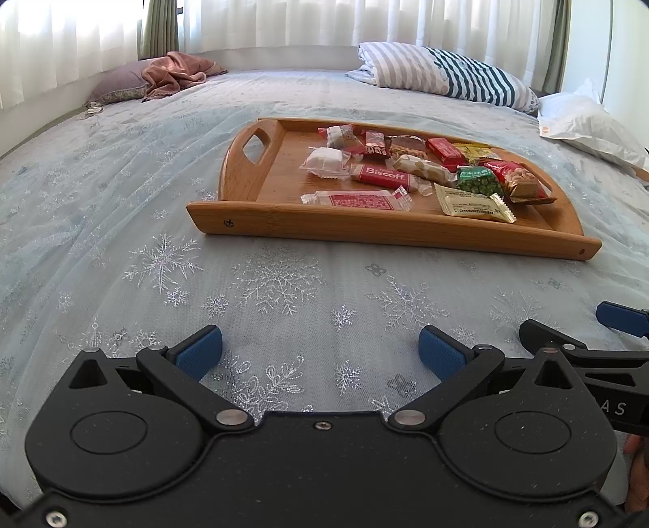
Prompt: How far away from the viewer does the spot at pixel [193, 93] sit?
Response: 79.7 cm.

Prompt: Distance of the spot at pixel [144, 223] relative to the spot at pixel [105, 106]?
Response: 111.5 cm.

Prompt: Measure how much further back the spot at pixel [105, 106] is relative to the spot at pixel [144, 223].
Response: 63.6 cm.

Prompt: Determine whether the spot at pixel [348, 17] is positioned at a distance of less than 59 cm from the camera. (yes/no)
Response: No.

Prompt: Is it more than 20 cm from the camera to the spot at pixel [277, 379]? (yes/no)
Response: No.

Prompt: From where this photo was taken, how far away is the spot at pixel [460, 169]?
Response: 30.5 cm.

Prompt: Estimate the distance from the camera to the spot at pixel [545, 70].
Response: 125.6 cm.

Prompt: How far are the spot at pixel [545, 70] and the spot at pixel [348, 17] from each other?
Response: 128.7 cm.

